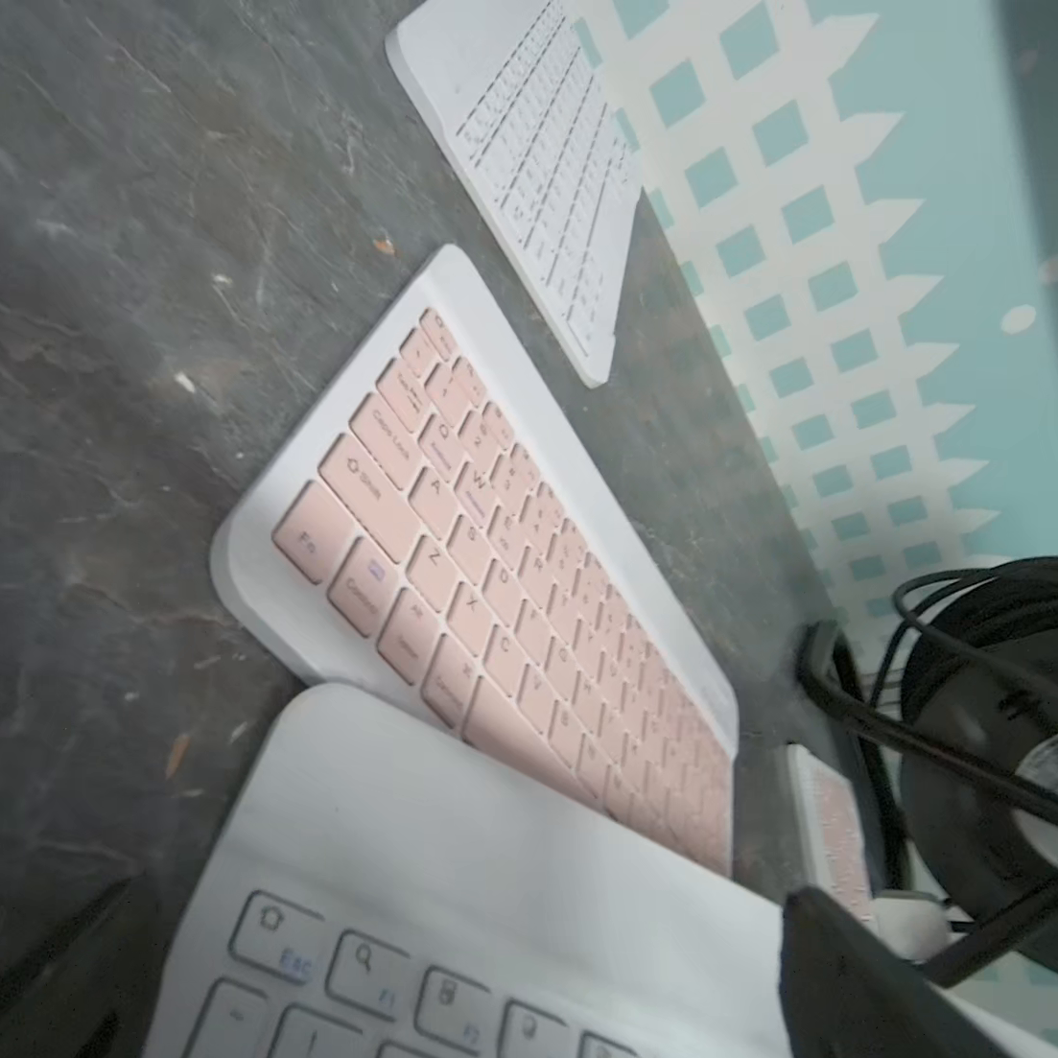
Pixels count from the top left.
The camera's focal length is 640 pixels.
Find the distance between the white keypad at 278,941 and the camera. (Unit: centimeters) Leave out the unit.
11.0
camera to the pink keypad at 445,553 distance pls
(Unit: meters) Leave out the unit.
0.171
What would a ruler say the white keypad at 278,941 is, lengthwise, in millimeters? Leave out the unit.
15
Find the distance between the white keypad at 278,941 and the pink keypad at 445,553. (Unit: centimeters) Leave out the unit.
9.2
